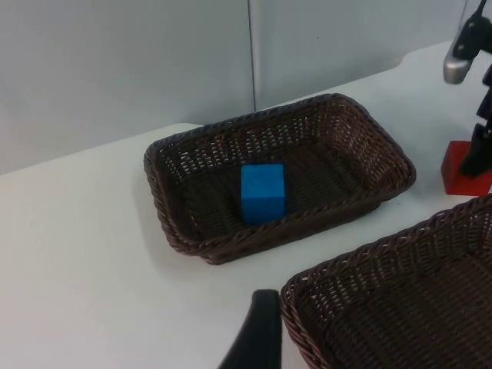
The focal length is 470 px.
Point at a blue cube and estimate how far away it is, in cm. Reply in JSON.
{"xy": [263, 193], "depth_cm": 52.8}
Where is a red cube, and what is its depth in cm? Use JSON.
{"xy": [459, 183], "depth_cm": 58.6}
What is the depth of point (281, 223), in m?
0.497
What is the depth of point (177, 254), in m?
0.561
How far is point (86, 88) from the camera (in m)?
0.638
